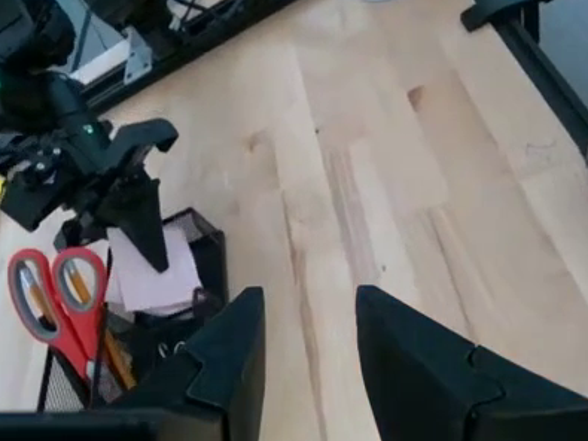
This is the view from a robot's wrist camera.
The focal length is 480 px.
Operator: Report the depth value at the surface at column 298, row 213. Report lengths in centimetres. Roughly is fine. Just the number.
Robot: 44
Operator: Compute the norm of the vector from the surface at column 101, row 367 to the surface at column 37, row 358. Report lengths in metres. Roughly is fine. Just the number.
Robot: 0.22
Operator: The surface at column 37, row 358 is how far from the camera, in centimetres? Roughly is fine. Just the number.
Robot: 51
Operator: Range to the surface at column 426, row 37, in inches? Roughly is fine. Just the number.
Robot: 19
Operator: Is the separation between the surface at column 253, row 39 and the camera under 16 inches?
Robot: No.
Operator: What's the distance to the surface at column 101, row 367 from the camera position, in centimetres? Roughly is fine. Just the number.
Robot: 34
